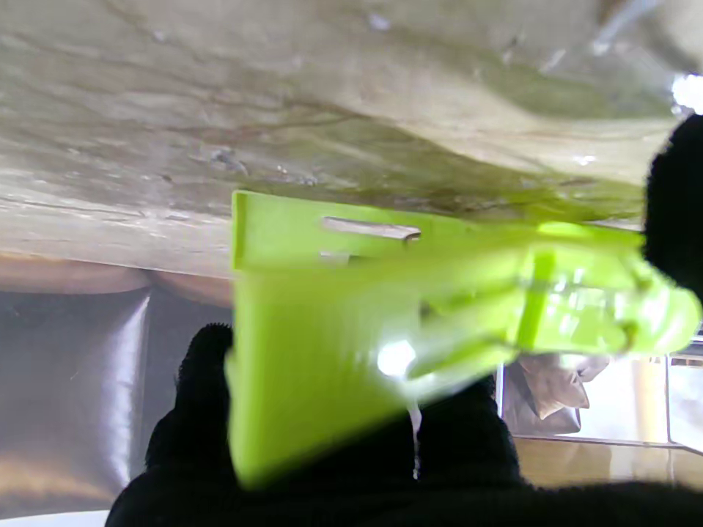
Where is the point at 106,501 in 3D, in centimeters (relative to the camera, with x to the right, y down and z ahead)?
(-22.4, 21.8, 35.5)

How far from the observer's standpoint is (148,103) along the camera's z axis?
8.3 centimetres

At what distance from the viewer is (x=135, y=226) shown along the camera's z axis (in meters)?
0.209

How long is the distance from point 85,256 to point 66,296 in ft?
0.205

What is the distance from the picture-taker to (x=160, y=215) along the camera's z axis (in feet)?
0.586

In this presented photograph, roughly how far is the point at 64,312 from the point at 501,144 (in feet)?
1.418

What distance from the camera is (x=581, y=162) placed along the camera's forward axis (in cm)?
9.8

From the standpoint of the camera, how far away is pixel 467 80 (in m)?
0.070

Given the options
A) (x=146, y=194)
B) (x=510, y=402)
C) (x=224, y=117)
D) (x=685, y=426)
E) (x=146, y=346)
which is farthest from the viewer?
(x=685, y=426)

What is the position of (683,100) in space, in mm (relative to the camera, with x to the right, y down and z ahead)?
(58, -29, 72)

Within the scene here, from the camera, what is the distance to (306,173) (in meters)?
0.115

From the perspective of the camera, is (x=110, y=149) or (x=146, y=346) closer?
(x=110, y=149)

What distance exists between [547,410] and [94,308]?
34.63 inches

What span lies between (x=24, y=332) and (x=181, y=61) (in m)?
0.407

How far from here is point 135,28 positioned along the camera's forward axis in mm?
62

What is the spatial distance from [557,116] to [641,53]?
0.018 m

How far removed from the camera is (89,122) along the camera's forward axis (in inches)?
3.66

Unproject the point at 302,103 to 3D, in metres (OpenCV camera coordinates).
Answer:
(-0.010, -0.032, 0.080)

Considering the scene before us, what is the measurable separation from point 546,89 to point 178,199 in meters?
0.130

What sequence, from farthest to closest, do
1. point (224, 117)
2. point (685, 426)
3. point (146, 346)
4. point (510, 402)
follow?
1. point (685, 426)
2. point (510, 402)
3. point (146, 346)
4. point (224, 117)

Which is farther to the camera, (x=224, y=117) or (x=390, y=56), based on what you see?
(x=224, y=117)

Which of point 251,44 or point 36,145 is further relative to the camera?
point 36,145

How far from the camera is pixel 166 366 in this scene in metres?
0.415
